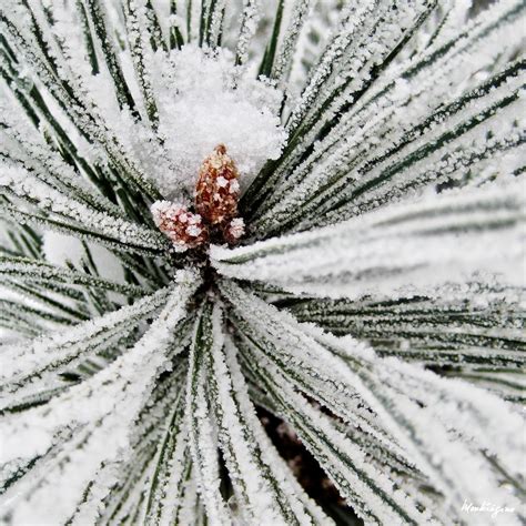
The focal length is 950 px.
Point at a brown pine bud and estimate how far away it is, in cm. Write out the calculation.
Location: (218, 188)
Edges: (216, 224), (220, 144)
Span in pixels = √((220 − 216)² + (224 − 144)²) = 80 px
Real span ≈ 1.5 cm
Distance from the camera = focal length × real span ÷ span in pixels = 950 × 1.5 ÷ 80 = 17.8 cm
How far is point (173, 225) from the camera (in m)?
0.179
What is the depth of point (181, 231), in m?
0.180
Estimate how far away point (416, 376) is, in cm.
14.2
